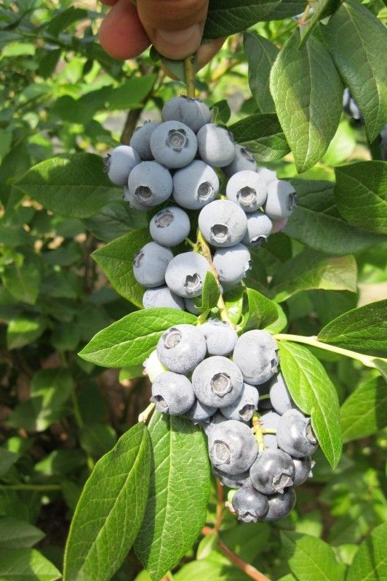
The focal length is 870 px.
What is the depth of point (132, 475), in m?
0.276
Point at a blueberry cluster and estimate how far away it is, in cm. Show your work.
Pixel: (196, 188)
Edges: (179, 96), (196, 313)
Apparent size = sqrt((196 - 179)**2 + (313 - 96)**2) = 218 px
Actual size ~ 7.0 cm
Depth = focal length * actual size / apparent size = 870 * 7.0 / 218 = 27.9 cm
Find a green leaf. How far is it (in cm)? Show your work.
Pixel: (306, 98)
Edges: (297, 30), (312, 166)
Apparent size = sqrt((312 - 297)**2 + (166 - 30)**2) = 137 px
Actual size ~ 4.4 cm
Depth = focal length * actual size / apparent size = 870 * 4.4 / 137 = 27.9 cm
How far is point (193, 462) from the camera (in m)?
0.284
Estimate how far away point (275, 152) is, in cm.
30.9
